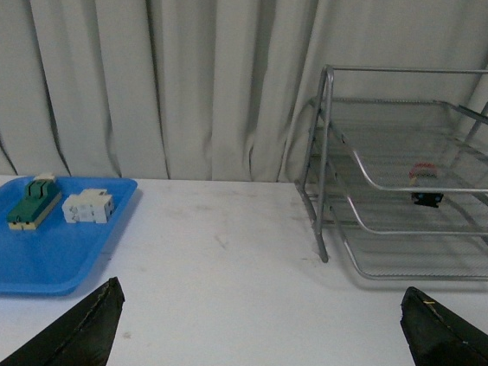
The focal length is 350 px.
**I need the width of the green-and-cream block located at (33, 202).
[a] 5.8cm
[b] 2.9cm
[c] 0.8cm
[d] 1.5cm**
[a] 5.8cm

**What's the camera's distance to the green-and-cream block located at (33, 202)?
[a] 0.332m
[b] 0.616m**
[b] 0.616m

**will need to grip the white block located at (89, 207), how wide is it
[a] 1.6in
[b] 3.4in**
[b] 3.4in

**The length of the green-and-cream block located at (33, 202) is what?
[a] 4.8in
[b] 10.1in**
[a] 4.8in

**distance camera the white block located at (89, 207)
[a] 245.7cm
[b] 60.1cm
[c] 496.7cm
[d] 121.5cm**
[b] 60.1cm

